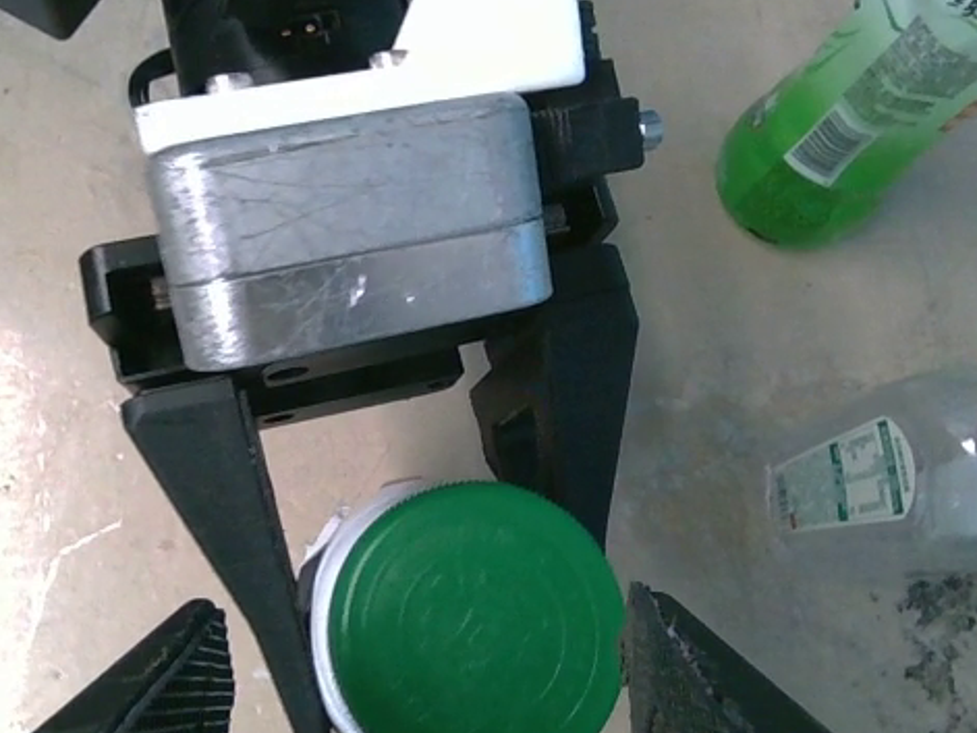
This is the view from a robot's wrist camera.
Is the white bottle seen at (946, 470) right or left of the gripper's fingertips from this viewpoint?
right
The white bottle seen at (946, 470) doesn't move. Which way, right or left, does the green cap seen at (478, 603) need to travel in the image to reach it?
right
quick check: gripper to the left of the green translucent bottle seen at (969, 3)? Yes or no?
yes
